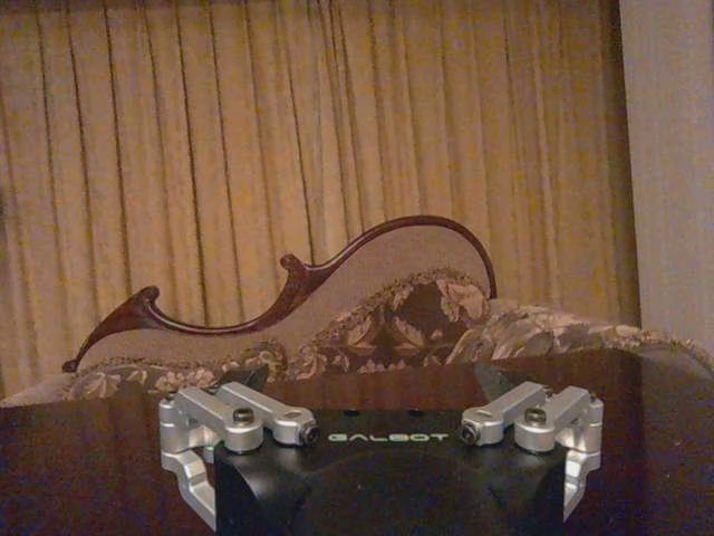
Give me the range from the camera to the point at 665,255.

About 176.4 centimeters from the camera.

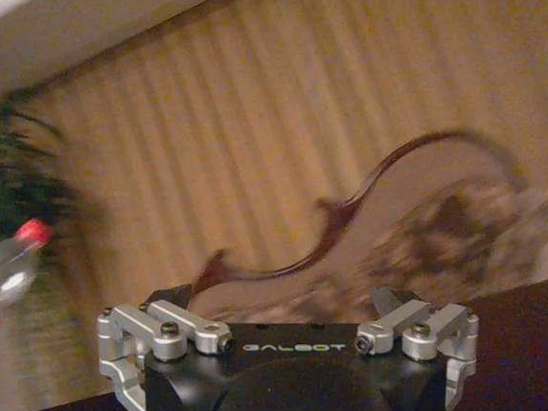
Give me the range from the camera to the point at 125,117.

About 230.8 centimeters from the camera.

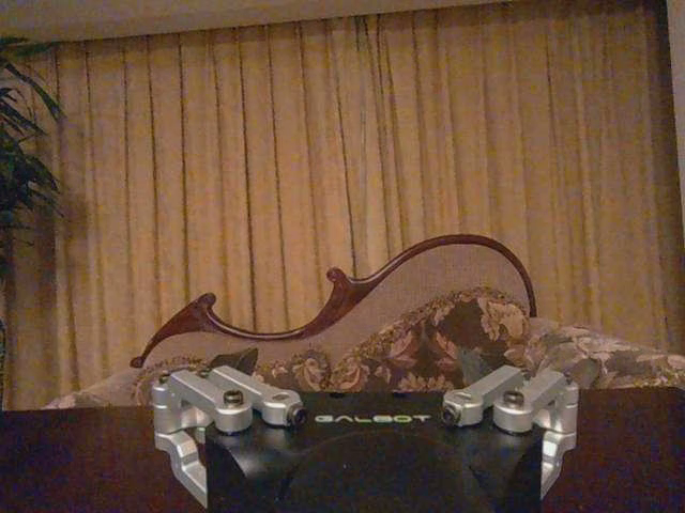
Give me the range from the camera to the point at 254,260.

About 230.6 centimeters from the camera.

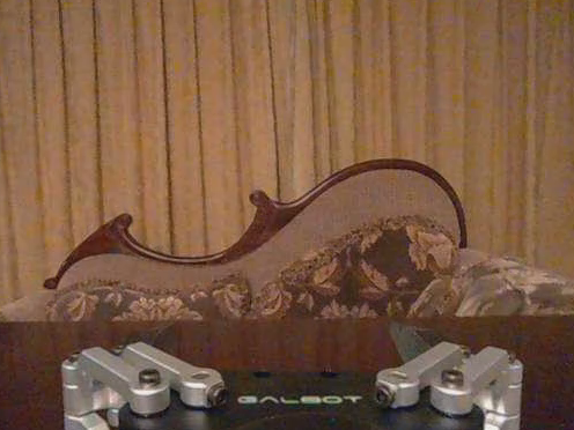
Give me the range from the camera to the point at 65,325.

About 61.5 centimeters from the camera.

